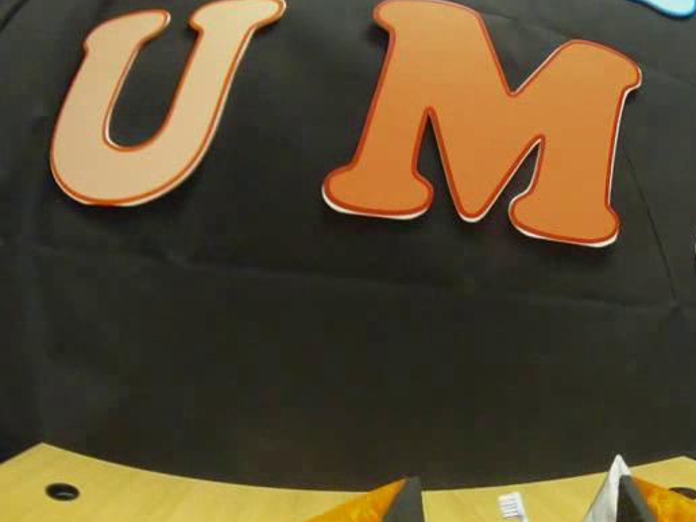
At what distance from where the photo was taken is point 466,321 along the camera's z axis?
0.499 m

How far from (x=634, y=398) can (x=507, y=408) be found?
212 mm

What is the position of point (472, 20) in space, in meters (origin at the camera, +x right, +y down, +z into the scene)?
(0.127, -0.365, 0.478)

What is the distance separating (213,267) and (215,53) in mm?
305

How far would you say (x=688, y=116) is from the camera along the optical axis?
0.475 metres

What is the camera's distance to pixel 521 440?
509 mm

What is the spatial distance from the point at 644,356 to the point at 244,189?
1.966ft

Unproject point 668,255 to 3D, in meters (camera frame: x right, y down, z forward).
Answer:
(0.446, -0.018, 0.487)

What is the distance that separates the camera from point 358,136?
0.488 metres

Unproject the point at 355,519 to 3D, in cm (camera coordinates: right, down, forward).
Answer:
(-0.5, 8.6, 11.0)

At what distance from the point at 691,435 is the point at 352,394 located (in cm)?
58.7

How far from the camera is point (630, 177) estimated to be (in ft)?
1.588

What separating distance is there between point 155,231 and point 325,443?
363mm

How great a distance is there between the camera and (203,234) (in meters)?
0.498

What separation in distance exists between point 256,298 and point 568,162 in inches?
16.74

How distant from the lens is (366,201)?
1.607ft

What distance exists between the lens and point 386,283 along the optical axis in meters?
0.498

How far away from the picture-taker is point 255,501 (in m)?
0.495
